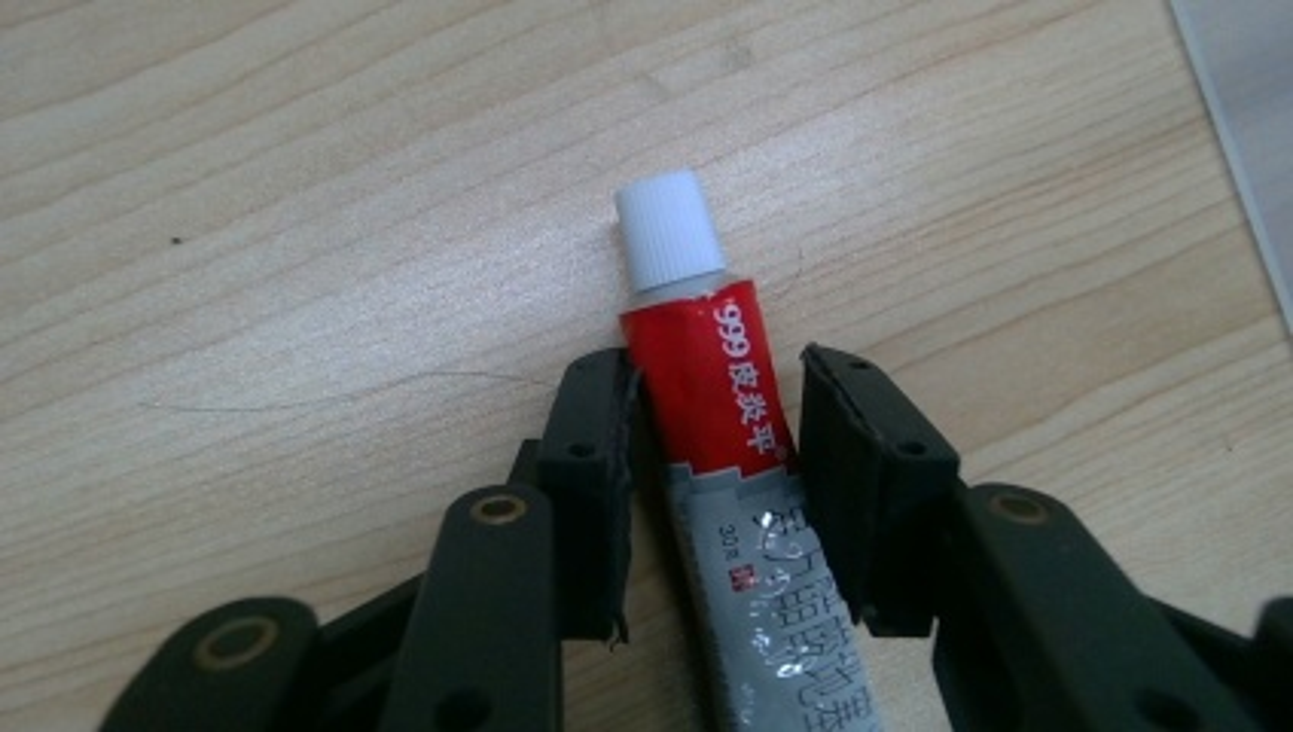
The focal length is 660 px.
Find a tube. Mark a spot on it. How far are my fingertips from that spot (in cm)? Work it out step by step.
Where the fingertips would meet: pixel (703, 410), depth ≈ 11.4 cm
Tube: pixel (788, 672), depth ≈ 9.3 cm
Ahead = object depth − fingertip depth = 9.3 − 11.4 = -2.1 cm
Right of the fingertips ≈ 1.0 cm
Down from the fingertips ≈ 3.6 cm
Straight-line distance = √(ahead² + right² + down²) = √((-2.1)² + 1.0² + 3.6²) = 4.3 cm
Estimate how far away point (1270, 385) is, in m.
0.125
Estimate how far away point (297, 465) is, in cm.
10.9
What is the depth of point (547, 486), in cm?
7.2
